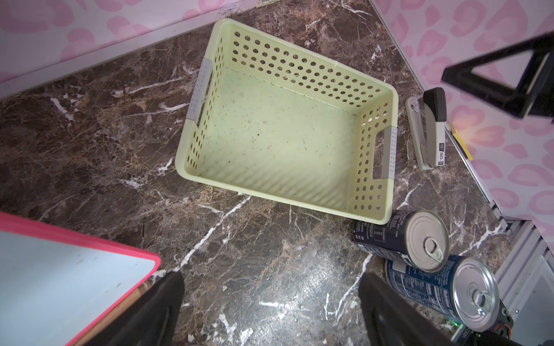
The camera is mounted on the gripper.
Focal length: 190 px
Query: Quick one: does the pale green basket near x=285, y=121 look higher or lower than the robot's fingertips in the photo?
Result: higher
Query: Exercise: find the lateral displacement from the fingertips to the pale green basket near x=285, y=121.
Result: right 2.7 centimetres
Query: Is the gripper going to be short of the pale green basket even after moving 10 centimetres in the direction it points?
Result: yes
